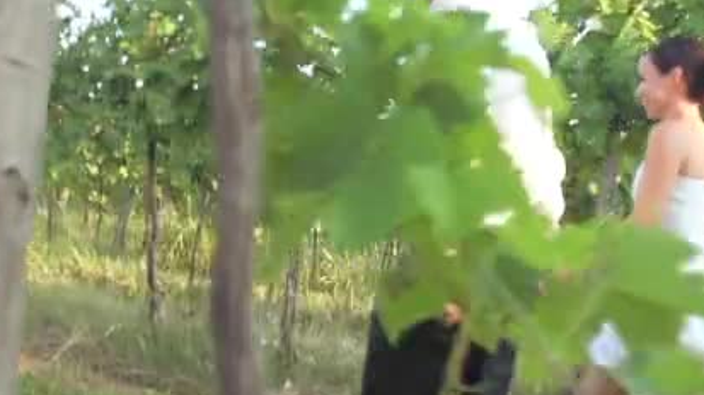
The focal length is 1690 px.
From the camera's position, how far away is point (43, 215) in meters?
12.3

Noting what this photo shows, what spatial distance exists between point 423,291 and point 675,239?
0.30m

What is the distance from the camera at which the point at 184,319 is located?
26.5ft

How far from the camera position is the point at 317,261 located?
387 inches

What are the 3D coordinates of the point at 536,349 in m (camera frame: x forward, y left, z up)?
(1.34, -0.15, -0.12)

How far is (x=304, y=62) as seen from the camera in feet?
4.56

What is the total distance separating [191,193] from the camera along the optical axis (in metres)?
8.52

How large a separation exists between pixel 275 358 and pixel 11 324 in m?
6.23

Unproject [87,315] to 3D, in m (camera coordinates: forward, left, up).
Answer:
(8.52, 1.34, -0.60)

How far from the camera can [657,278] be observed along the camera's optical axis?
3.95ft

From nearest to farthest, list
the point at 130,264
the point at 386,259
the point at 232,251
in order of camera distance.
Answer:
the point at 232,251
the point at 386,259
the point at 130,264

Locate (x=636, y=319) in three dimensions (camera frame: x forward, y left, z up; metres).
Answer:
(1.23, -0.21, -0.09)

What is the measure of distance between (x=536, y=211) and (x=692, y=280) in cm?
14

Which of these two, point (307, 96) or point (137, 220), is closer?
point (307, 96)

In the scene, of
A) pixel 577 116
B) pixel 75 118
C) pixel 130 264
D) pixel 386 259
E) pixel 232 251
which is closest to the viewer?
pixel 232 251

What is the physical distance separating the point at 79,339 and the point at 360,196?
6.74 m

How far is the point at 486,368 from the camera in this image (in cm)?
338

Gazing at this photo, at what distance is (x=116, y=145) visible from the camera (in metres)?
8.53

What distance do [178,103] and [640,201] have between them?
3829 mm

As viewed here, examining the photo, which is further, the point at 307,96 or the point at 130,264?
the point at 130,264

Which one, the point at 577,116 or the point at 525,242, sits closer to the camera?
the point at 525,242

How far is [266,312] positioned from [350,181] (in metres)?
6.95

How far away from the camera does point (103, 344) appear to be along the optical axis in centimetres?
789
